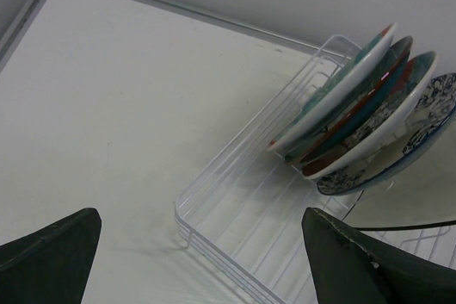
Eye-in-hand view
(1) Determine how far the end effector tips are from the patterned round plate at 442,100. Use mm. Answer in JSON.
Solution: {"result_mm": 348}
